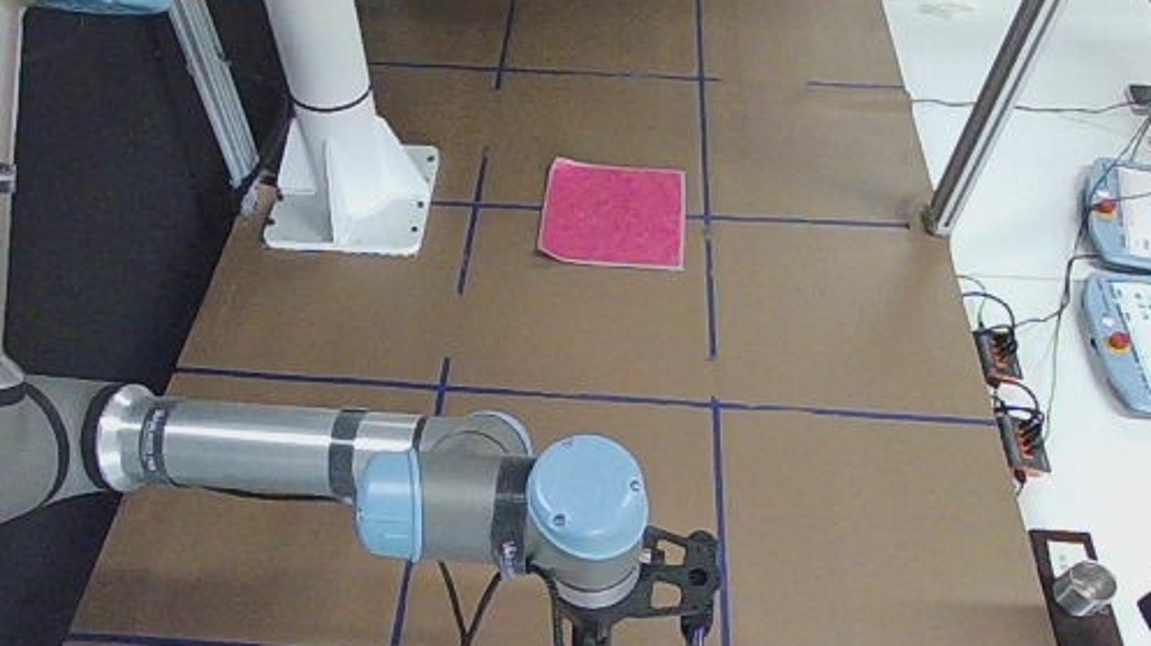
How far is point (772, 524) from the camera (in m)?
1.125
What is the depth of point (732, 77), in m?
1.699
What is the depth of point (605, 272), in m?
1.386
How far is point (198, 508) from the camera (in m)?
1.135
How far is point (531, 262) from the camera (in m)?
1.400
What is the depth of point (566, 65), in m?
1.715
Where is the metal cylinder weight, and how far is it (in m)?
(1082, 589), 1.081 m
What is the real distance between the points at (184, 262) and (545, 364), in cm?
68.8
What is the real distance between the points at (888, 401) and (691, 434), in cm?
29.5
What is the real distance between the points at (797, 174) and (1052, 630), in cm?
86.1
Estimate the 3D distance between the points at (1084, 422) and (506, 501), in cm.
117.0
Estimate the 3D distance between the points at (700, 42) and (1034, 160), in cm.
70.9
